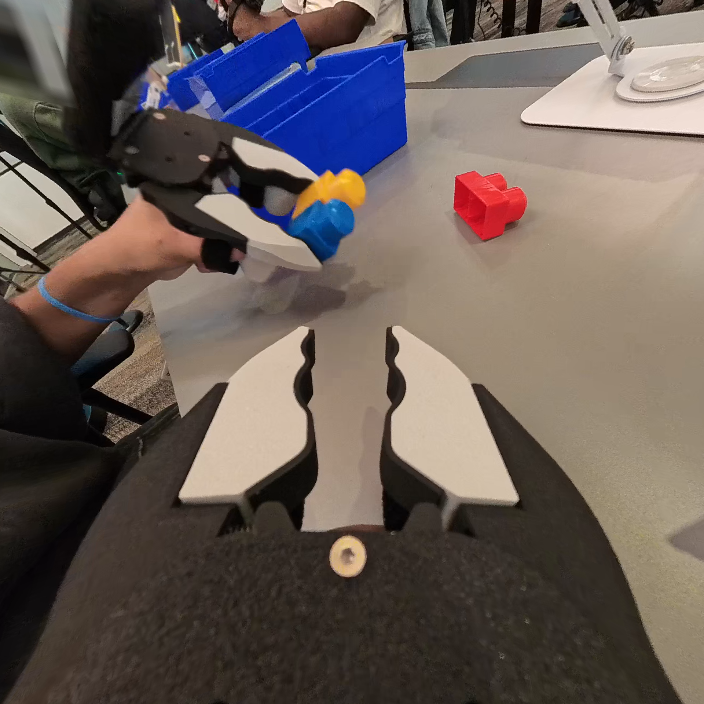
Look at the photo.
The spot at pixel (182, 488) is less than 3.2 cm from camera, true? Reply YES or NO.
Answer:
NO.
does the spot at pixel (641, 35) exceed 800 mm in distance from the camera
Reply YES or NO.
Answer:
NO.
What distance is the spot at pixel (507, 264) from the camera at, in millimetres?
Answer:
Estimated at 237 mm.
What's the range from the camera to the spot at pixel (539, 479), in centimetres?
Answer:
That's 6.6 cm.
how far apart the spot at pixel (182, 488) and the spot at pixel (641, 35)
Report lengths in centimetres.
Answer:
Roughly 66.9 cm in a straight line.
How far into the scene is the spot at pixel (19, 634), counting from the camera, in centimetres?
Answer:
Approximately 19.5 cm.
